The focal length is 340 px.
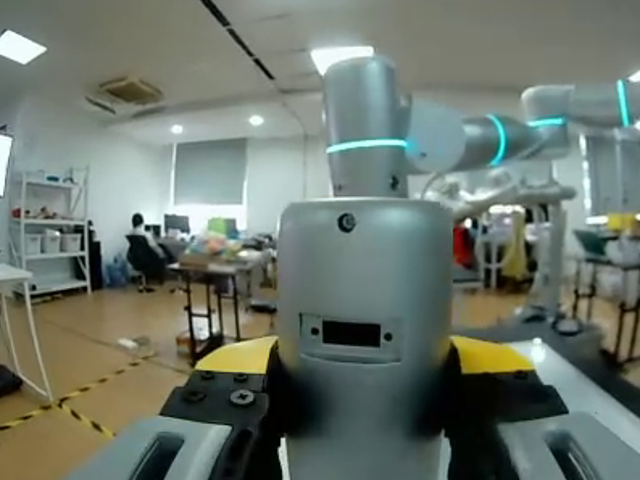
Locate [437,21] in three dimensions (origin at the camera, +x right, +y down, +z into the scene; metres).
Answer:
(0.919, -1.771, 2.245)

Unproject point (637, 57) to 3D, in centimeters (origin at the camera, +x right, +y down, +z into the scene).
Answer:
(322.4, -179.1, 196.0)

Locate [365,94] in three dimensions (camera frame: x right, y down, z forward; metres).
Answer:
(0.049, -0.166, 0.361)

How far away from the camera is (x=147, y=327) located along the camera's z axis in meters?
2.983

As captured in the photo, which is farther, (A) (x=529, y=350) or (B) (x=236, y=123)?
(B) (x=236, y=123)

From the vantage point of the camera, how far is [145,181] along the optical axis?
17.127 ft

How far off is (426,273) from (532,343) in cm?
68.9

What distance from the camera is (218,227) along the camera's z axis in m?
2.370

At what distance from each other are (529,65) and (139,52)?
13.138 feet

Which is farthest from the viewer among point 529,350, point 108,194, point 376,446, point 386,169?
point 108,194

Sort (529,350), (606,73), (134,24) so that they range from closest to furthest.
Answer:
1. (529,350)
2. (134,24)
3. (606,73)

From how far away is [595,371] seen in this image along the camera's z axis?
40.6cm

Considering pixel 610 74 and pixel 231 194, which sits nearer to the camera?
pixel 610 74

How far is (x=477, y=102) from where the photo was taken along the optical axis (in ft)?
12.343

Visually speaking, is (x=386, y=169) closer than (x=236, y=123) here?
Yes

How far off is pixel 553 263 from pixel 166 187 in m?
5.770

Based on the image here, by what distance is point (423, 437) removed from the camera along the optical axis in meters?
0.080

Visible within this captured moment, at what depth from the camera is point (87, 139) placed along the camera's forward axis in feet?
13.473

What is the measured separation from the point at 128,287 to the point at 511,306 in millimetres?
5110

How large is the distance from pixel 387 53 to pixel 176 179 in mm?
4038

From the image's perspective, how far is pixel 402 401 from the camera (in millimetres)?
78

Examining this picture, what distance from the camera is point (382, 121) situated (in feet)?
1.204

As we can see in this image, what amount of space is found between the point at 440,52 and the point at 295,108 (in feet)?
7.036
